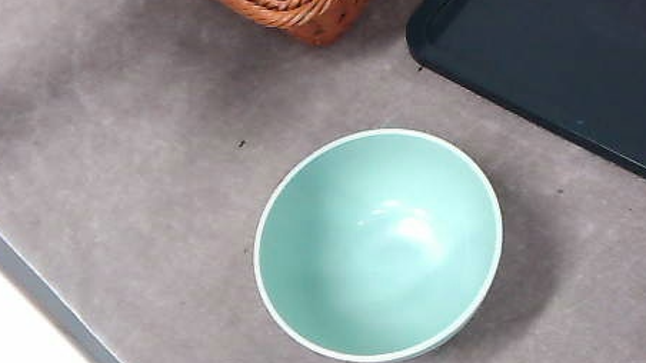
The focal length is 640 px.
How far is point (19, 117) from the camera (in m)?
0.497
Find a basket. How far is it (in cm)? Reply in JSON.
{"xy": [315, 7], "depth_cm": 36.6}
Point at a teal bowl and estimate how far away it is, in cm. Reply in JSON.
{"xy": [380, 233], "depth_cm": 36.1}
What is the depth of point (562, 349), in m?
0.314
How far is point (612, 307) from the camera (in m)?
0.314
